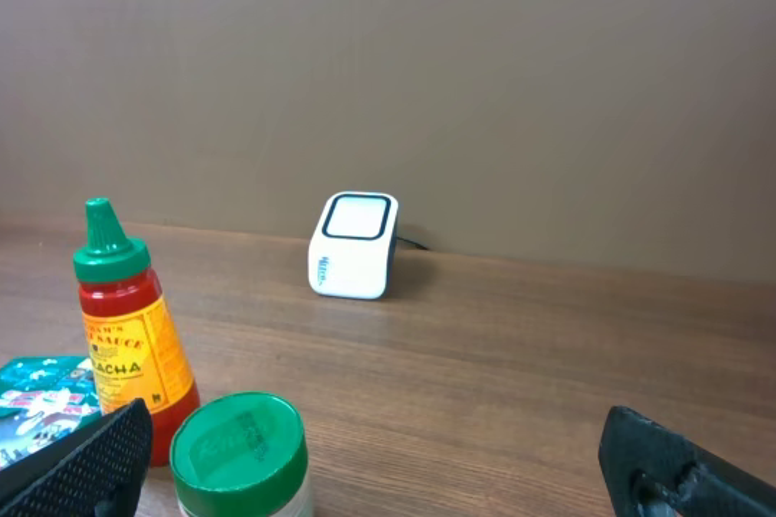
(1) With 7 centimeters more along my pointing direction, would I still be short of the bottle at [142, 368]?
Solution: yes
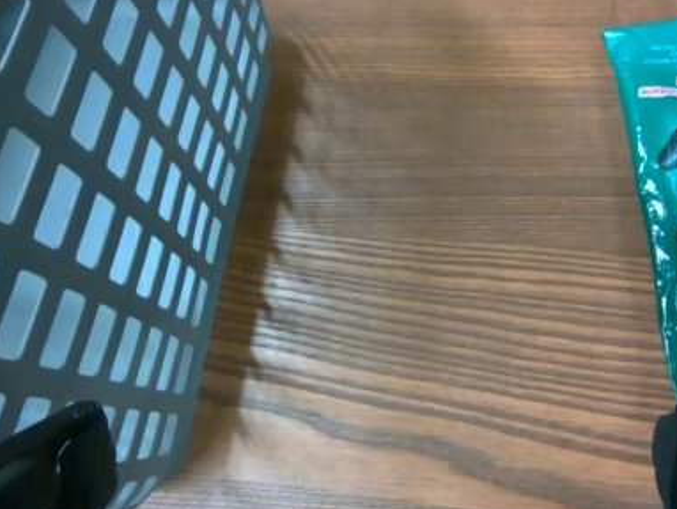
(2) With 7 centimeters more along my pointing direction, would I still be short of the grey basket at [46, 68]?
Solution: yes
